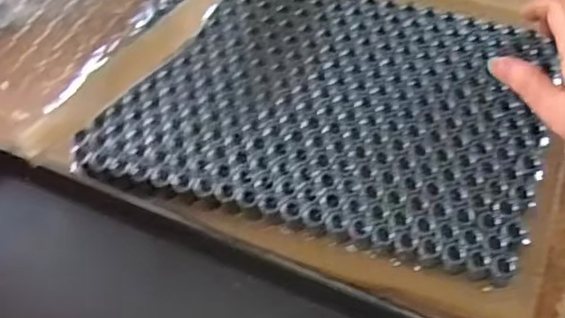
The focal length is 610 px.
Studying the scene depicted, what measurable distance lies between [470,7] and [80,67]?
0.931ft

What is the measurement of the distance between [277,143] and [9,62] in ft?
0.592

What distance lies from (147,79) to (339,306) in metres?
0.202

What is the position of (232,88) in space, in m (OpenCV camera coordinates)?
(-0.033, -0.047, 0.418)

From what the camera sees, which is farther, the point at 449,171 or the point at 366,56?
the point at 366,56

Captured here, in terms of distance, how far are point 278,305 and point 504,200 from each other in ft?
0.490

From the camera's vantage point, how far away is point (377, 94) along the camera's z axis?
402mm

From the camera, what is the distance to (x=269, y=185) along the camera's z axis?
382mm

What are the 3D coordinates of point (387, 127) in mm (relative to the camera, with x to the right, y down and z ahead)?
(69, -20, 390)

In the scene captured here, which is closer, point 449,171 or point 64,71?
point 449,171

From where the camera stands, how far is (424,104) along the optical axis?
1.293 feet

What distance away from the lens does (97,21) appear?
0.416 metres

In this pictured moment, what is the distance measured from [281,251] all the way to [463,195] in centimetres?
11.6

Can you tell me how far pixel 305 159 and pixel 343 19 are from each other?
0.378 feet

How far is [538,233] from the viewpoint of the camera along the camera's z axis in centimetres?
35.9

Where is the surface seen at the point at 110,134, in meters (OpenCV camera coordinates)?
(-0.111, -0.016, 0.412)

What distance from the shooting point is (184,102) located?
418mm

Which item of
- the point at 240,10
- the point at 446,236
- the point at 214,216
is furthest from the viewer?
the point at 240,10

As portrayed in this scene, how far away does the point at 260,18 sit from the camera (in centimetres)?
44.6

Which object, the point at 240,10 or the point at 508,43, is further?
the point at 240,10

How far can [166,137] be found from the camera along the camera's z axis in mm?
407

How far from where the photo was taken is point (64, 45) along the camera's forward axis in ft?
1.366

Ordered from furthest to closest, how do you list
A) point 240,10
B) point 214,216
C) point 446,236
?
point 240,10, point 214,216, point 446,236
